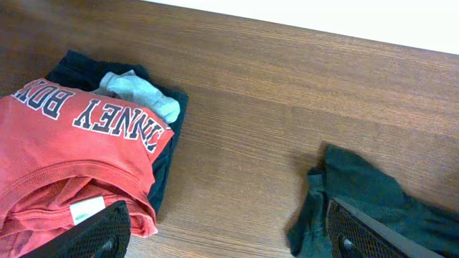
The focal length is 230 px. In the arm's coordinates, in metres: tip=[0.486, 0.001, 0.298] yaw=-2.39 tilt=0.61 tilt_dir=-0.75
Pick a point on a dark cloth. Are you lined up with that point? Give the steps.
Dark cloth: at (351, 181)
Where the gripper would land, going straight down: (237, 177)
Error right in the picture ≈ 0.182 m
Error up in the picture ≈ -0.004 m
Picture right, in the arm's axes = (cos(yaw), sin(yaw)) = (cos(-2.39), sin(-2.39)) = (-0.731, -0.683)
Picture up, in the arm's axes = (-sin(yaw), cos(yaw)) = (0.683, -0.731)
Move = error right × picture right + error up × picture up = 0.182 × (-0.731, -0.683) + (-0.004) × (0.683, -0.731) = (-0.136, -0.121) m
New position = tip + move = (0.486, 0.001) + (-0.136, -0.121) = (0.350, -0.120) m
Length of the move = √((-0.136)² + (-0.121)²) = 0.182 m
Lined up (within 0.02 m)? 0.182 ≥ 0.02, so no
